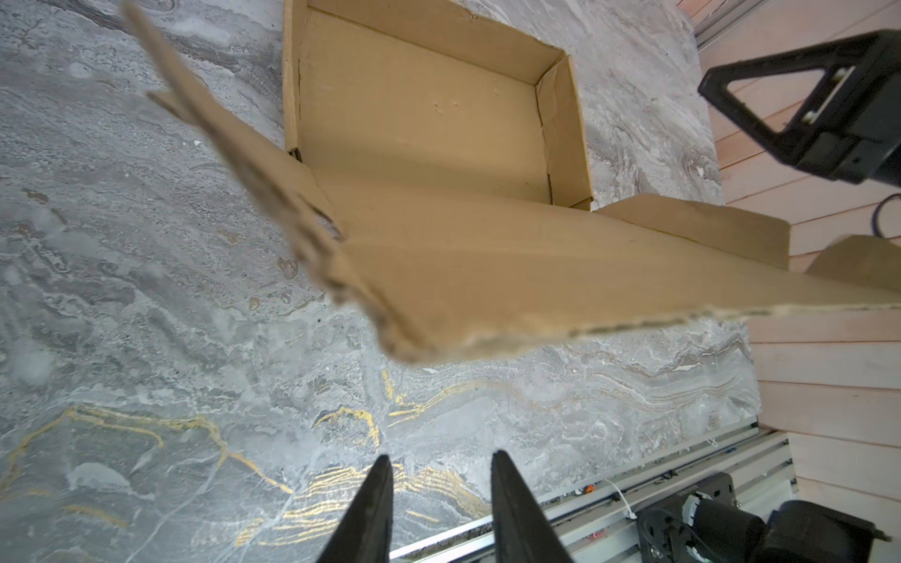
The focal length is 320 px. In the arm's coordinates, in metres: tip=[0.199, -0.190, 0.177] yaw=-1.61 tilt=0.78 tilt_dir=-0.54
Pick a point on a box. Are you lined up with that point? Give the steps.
Box: pixel (392, 143)
Spot straight below the gripper: (342, 403)
Error right in the picture ≈ 0.032 m
Error up in the picture ≈ 0.212 m
Picture right, in the arm's axes = (cos(yaw), sin(yaw)) = (cos(-1.61), sin(-1.61)) = (-0.039, -0.999)
Picture up, in the arm's axes = (-sin(yaw), cos(yaw)) = (0.999, -0.039)
Move = error right × picture right + error up × picture up = 0.032 × (-0.039, -0.999) + 0.212 × (0.999, -0.039) = (0.211, -0.040) m
Goal = tip + move = (0.199, -0.190) + (0.211, -0.040) = (0.410, -0.230) m
Length of the move = √(0.211² + (-0.040)²) = 0.215 m
Lined up (within 0.02 m)? 0.215 ≥ 0.02, so no
